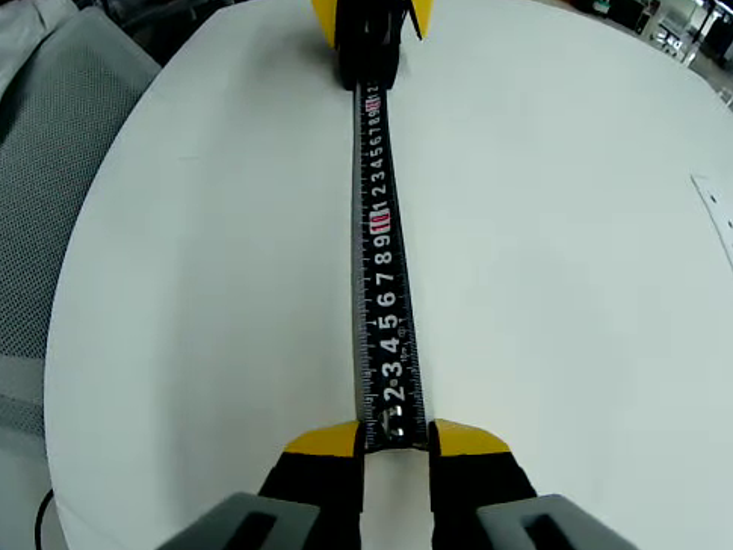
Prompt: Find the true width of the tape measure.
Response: 2.4 centimeters

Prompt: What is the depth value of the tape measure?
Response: 12.8 centimeters

